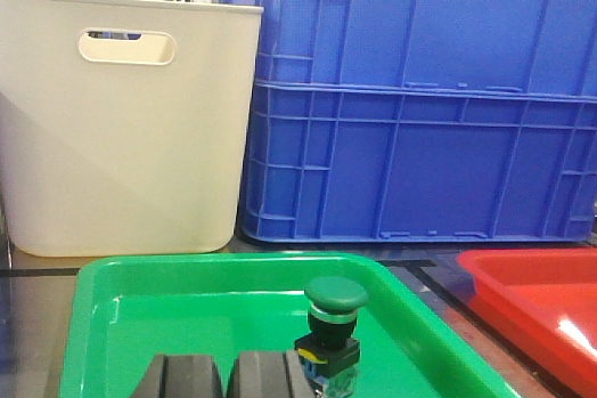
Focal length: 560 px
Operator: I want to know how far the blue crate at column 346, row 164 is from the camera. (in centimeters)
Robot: Approx. 57 cm
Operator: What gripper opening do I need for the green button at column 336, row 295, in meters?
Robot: Approx. 0.04 m
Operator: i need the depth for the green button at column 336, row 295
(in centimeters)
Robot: Approx. 32 cm
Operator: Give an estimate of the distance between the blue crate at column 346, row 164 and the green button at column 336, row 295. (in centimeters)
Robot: Approx. 28 cm
